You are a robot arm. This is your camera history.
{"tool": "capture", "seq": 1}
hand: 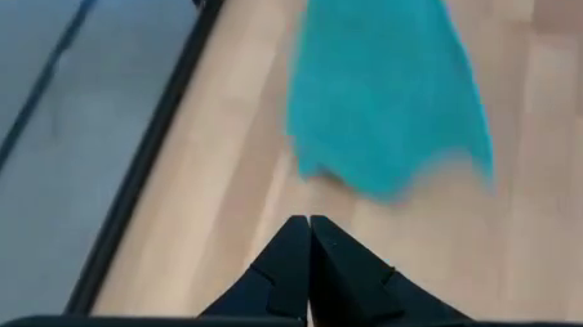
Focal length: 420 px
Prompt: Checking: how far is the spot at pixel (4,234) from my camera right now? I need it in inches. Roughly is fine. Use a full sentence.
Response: The camera is separated from the spot at pixel (4,234) by 57in.

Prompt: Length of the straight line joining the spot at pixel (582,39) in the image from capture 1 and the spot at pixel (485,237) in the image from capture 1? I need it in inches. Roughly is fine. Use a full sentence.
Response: The straight-line distance between the spot at pixel (582,39) in the image from capture 1 and the spot at pixel (485,237) in the image from capture 1 is 10in.

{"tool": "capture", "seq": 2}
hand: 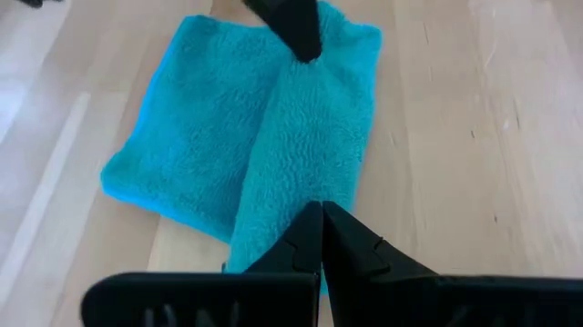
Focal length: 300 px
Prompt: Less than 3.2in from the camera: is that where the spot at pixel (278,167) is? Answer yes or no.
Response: no

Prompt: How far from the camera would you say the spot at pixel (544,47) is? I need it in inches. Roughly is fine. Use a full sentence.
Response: Looking through the camera, the spot at pixel (544,47) is about 7in away.

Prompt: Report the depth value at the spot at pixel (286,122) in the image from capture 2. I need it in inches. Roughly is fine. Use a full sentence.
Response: The spot at pixel (286,122) in the image from capture 2 appears at a camera distance of 5in.

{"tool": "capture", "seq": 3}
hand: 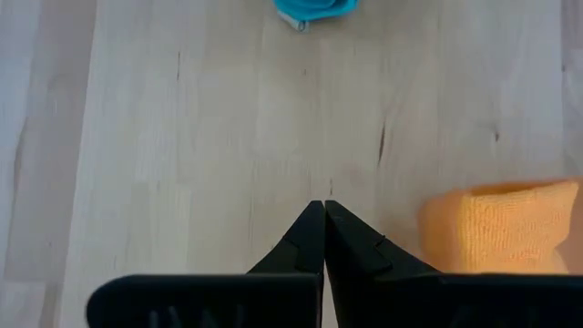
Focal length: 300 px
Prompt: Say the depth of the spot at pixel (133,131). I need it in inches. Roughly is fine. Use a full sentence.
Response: The spot at pixel (133,131) appears at a camera distance of 9in.

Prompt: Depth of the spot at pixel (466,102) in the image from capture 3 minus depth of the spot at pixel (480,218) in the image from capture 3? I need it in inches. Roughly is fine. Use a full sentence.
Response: Relative to the spot at pixel (480,218) in the image from capture 3, the spot at pixel (466,102) in the image from capture 3 is further back by 3in.

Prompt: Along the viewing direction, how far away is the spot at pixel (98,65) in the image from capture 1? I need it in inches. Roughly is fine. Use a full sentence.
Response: The depth of the spot at pixel (98,65) in the image from capture 1 is 68in.

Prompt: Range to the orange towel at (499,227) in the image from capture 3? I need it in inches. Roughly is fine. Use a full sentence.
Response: The distance between the camera and the orange towel at (499,227) in the image from capture 3 comes out to 6in.

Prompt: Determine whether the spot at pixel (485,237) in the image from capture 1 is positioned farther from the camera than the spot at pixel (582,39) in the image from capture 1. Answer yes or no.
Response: no

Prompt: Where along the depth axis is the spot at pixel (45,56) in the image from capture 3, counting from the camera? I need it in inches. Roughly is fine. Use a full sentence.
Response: The spot at pixel (45,56) in the image from capture 3 has a depth from the camera of 9in.

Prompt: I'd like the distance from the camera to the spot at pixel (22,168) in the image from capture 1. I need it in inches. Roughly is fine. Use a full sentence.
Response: The depth at the spot at pixel (22,168) in the image from capture 1 is 62in.

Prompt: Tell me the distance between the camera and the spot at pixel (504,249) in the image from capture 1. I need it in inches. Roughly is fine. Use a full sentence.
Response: The distance between the camera and the spot at pixel (504,249) in the image from capture 1 comes out to 15in.

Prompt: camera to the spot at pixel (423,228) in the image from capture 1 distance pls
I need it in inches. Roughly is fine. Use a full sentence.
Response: The spot at pixel (423,228) in the image from capture 1 lies at roughly 16in from the camera.

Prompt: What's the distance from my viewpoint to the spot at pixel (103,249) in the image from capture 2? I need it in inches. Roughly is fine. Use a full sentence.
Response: The depth at the spot at pixel (103,249) in the image from capture 2 is 7in.

